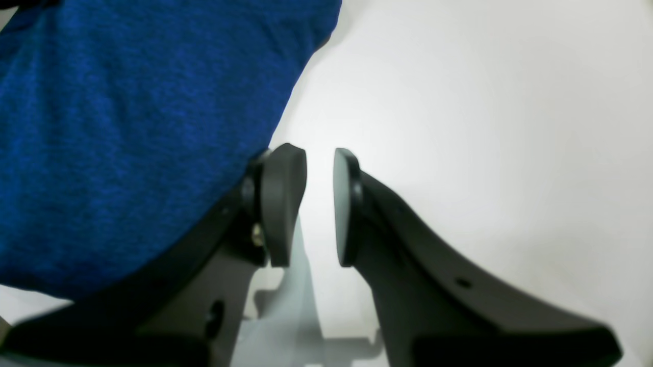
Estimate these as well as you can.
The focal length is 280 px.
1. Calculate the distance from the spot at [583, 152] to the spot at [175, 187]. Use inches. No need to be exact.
11 inches
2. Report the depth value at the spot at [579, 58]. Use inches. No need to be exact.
9 inches
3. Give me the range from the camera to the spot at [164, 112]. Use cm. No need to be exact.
14 centimetres
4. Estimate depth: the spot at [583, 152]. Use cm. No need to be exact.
21 centimetres
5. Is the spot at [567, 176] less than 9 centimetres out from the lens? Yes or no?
No
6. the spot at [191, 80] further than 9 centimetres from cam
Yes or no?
Yes
